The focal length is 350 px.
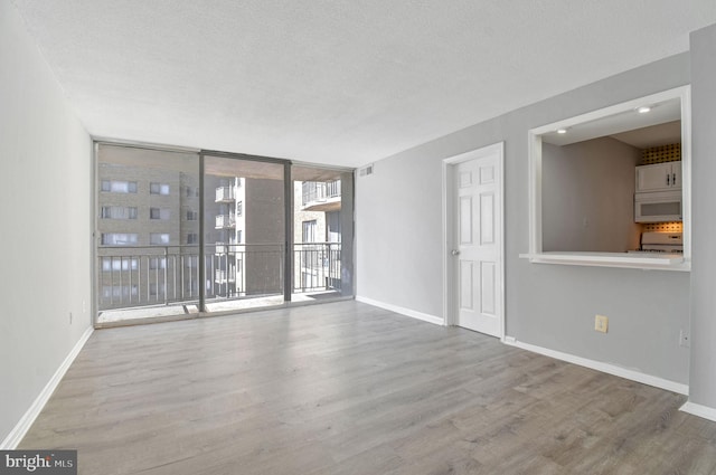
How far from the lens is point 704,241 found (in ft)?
7.28

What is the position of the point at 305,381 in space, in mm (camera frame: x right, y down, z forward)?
(-412, 1143, 2738)

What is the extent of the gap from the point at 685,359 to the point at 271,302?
5.22 m

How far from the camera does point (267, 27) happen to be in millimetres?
2168

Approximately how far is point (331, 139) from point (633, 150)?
168 inches

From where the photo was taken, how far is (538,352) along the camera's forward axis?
3369 mm

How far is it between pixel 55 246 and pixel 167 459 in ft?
6.83

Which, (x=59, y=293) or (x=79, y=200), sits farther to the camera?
(x=79, y=200)

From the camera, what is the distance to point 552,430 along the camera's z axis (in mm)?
2025

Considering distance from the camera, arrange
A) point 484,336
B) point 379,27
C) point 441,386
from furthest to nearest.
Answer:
point 484,336, point 441,386, point 379,27

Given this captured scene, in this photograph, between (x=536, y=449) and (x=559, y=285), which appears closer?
(x=536, y=449)

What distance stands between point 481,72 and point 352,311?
3.76m

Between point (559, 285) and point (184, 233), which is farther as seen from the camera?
point (184, 233)

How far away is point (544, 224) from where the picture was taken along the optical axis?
3566mm

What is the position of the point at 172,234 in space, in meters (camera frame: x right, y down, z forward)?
(-2.72, -0.05, 5.09)

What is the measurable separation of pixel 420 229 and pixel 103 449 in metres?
4.01

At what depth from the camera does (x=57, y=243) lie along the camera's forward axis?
9.35 feet

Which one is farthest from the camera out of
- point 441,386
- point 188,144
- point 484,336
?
point 188,144

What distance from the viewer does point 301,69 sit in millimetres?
2711

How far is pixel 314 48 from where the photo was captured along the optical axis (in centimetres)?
241

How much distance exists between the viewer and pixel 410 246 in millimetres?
5137

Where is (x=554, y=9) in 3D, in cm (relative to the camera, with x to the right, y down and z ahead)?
(114, -133, 201)

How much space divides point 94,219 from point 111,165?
767 millimetres
